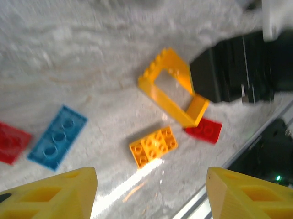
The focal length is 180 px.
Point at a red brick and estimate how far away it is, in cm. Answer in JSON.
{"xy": [204, 130], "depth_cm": 26.9}
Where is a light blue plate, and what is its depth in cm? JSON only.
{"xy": [57, 137], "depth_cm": 18.8}
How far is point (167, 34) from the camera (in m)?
0.288
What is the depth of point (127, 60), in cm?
25.4
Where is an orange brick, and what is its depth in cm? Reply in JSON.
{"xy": [153, 146], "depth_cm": 23.2}
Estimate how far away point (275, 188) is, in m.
0.066
